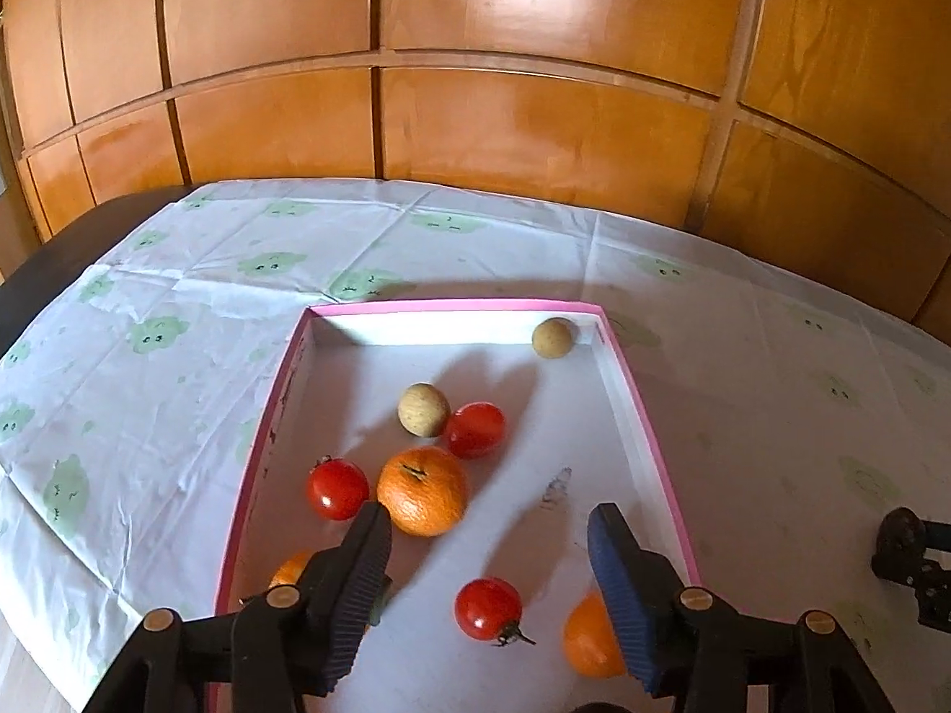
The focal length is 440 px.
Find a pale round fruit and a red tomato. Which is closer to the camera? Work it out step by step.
Pale round fruit: at (425, 409), depth ≈ 21.4 cm
Red tomato: at (337, 484), depth ≈ 18.1 cm
Comparison: 18.1 < 21.4
Closer: red tomato
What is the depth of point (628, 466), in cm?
22.2
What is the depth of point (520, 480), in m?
0.214
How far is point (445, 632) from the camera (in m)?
0.162
